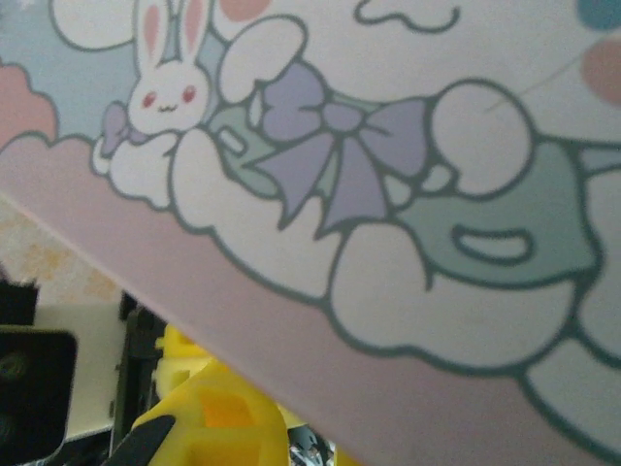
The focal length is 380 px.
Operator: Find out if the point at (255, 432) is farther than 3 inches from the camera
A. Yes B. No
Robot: B
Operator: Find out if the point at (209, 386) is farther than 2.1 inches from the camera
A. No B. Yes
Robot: B
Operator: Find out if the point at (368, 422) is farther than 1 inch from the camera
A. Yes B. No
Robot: A
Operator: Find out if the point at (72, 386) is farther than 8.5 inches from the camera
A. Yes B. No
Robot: B
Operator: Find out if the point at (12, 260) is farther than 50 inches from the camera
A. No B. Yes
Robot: A
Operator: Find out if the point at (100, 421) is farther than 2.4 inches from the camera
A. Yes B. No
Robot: A
